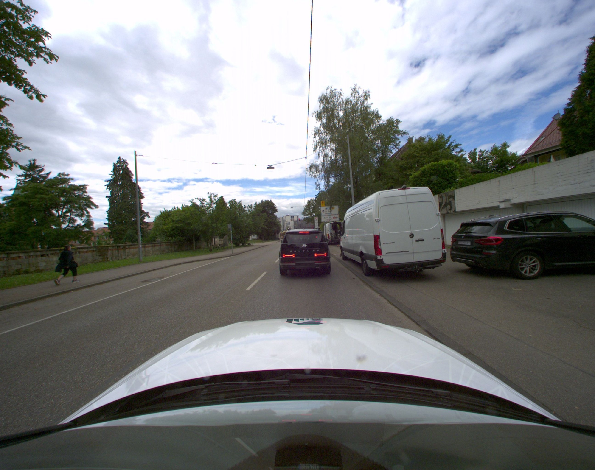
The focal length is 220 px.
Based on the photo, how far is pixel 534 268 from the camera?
5.56m

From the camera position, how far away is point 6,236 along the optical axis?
36.7 m

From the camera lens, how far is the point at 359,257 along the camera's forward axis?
26.7 ft

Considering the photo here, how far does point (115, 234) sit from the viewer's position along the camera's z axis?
45.5m

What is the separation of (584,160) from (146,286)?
1556 centimetres

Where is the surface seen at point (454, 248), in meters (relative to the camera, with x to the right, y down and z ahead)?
(4.76, 0.45, 6.92)

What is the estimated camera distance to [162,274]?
11.2 m

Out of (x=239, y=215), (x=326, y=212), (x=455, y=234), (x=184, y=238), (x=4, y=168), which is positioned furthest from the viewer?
(x=239, y=215)

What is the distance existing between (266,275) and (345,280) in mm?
2958

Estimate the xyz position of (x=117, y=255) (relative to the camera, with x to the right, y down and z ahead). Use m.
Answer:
(-15.23, 1.74, 18.44)

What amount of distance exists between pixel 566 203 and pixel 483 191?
10.7ft

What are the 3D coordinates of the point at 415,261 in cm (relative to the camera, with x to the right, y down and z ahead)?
(308, 75, 604)

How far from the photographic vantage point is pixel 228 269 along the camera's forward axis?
10470 millimetres

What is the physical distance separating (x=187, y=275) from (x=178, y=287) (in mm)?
2850

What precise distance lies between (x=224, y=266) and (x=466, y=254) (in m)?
10.7

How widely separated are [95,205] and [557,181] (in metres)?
58.9

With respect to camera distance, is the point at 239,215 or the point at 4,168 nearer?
the point at 4,168

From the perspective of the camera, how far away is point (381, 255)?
6171 millimetres

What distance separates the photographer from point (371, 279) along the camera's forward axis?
22.5 ft

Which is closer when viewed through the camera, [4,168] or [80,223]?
[4,168]

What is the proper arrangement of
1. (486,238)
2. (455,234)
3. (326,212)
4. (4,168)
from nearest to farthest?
(486,238) < (455,234) < (4,168) < (326,212)

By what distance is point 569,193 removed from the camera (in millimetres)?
7735

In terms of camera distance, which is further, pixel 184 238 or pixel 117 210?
pixel 117 210
